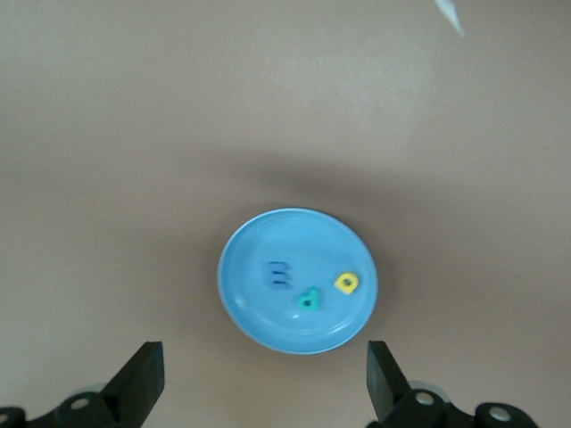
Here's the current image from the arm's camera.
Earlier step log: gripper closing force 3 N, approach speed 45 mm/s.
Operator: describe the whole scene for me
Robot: A round blue plate sits on a plain beige surface with three small letter-shaped pieces on it, one blue, one teal and one yellow. Two black gripper fingers reach in from the bottom corners. A pale sliver of something shows at the top right edge.
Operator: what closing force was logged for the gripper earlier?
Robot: The logged closing force was 3 N.
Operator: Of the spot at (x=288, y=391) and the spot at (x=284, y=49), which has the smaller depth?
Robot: spot at (x=284, y=49)
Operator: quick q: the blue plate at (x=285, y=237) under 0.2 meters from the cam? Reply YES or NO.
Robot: NO
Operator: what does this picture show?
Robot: A wrist camera view of a blue plate holding a few small colourful letter-like pieces, with black gripper fingers at the bottom.
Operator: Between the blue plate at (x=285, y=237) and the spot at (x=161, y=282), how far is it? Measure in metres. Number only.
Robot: 0.197
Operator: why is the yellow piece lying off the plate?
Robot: It isn't off the plate, it's resting on it.
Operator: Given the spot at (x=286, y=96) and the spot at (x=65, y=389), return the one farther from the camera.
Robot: spot at (x=65, y=389)
